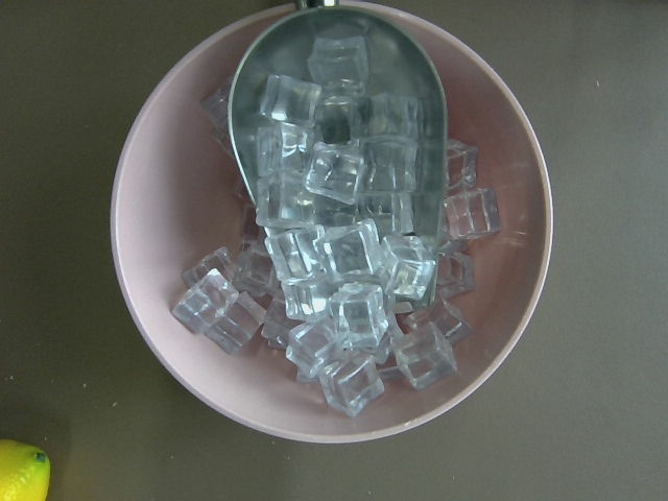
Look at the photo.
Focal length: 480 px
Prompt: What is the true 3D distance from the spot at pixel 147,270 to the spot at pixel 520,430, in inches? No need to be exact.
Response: Around 10 inches.

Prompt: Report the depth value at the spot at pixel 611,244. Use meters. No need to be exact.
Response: Around 0.31 meters.

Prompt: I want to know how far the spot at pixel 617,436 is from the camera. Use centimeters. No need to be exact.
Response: Around 30 centimeters.

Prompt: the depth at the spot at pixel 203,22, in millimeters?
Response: Around 322 millimeters.

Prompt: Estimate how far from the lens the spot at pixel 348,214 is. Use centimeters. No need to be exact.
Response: Around 23 centimeters.

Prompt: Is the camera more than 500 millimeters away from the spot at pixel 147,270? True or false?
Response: False.

